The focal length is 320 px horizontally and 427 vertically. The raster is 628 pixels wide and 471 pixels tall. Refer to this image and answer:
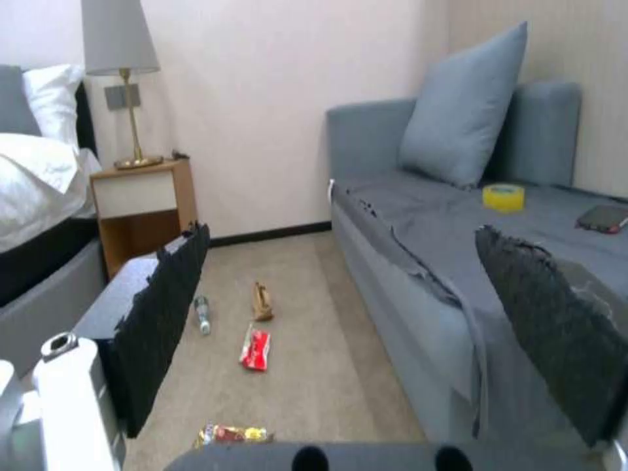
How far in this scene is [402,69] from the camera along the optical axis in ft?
6.33

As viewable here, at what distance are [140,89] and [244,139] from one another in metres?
0.60

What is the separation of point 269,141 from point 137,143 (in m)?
0.71

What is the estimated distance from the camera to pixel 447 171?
131.1 cm

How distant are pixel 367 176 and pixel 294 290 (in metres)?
0.61

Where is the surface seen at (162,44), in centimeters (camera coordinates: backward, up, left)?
(-174.5, 79.6, 84.1)

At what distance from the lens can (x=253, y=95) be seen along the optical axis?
1858 mm

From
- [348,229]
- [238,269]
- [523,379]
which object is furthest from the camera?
[238,269]

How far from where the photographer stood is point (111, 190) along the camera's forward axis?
5.023 feet

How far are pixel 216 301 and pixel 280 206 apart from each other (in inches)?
28.56

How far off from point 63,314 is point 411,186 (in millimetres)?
1469

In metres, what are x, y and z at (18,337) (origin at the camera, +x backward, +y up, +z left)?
(-1.064, -0.254, 0.997)

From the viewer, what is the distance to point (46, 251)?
1.24 metres

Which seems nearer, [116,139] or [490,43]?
[490,43]

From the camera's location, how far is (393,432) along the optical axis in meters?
0.78

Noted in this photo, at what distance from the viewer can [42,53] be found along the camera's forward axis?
1.66 m

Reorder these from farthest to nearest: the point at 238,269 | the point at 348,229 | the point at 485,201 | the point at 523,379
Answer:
the point at 238,269 > the point at 348,229 > the point at 485,201 > the point at 523,379

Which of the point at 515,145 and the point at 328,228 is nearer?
the point at 515,145

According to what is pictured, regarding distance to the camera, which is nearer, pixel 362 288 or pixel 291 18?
pixel 362 288

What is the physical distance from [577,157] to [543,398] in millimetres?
933

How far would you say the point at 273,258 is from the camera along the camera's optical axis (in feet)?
5.81

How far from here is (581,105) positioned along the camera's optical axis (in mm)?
1131

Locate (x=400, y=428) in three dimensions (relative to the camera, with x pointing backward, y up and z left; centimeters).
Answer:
(-78.6, -35.7, -21.3)
